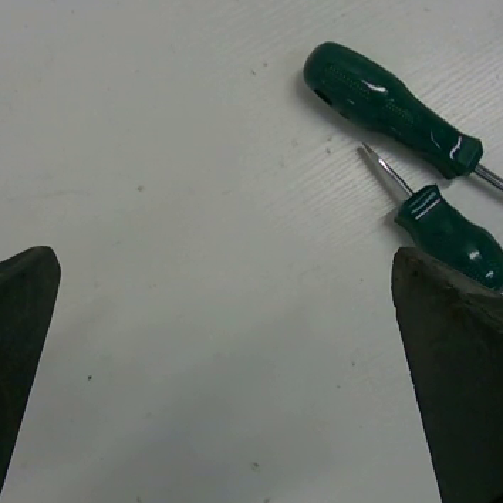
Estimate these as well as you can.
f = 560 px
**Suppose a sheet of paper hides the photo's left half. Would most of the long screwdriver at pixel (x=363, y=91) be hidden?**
No

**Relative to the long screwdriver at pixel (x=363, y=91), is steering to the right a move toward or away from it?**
Toward

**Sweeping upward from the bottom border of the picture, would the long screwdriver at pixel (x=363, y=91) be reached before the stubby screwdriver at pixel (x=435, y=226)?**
No

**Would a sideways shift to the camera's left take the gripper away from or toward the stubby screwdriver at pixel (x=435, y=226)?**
Away from

